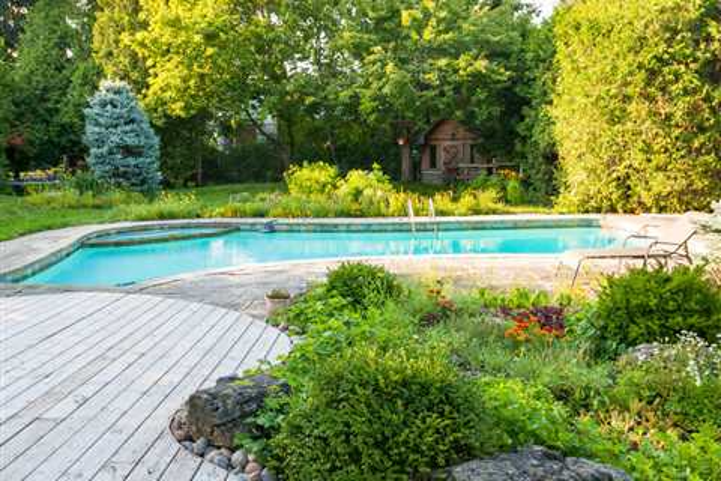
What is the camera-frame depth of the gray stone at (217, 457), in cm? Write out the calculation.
Edges: (207, 454), (229, 465)
Real size across the line of sight ≈ 11.0 cm
Size in the image = √((229 − 207)² + (465 − 454)²) = 25 px
Focal length ≈ 610 px
Depth = focal length × real size ÷ size in the image = 610 × 11.0 ÷ 25 = 268.4 cm
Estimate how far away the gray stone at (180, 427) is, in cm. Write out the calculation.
Edges: (178, 408), (187, 441)
Real size across the line of sight ≈ 16.6 cm
Size in the image = √((187 − 178)² + (441 − 408)²) = 34 px
Depth = focal length × real size ÷ size in the image = 610 × 16.6 ÷ 34 = 297.8 cm
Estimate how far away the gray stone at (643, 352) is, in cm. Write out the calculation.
Edges: (623, 354), (661, 349)
Real size across the line of sight ≈ 23.0 cm
Size in the image = √((661 − 623)² + (354 − 349)²) = 38 px
Depth = focal length × real size ÷ size in the image = 610 × 23.0 ÷ 38 = 369.2 cm
